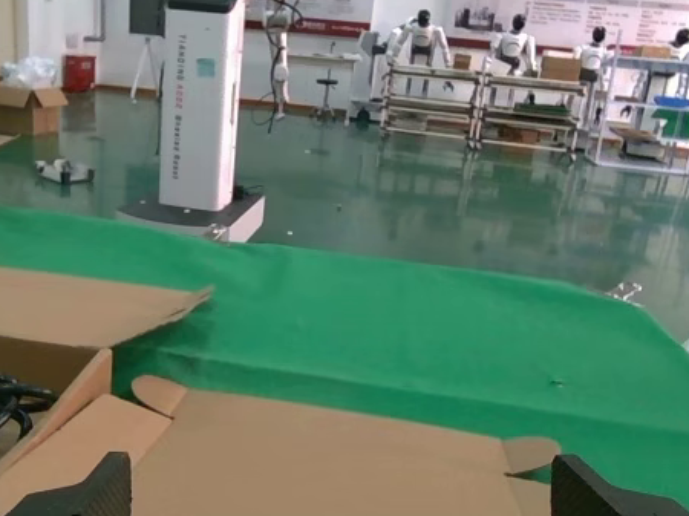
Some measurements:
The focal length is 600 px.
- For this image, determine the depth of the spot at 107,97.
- approx. 713.4 cm
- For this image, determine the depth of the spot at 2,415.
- approx. 34.0 cm
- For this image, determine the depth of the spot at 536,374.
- approx. 56.7 cm
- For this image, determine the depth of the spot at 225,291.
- approx. 64.9 cm
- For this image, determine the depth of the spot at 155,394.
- approx. 44.3 cm
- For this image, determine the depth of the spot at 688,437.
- approx. 50.7 cm
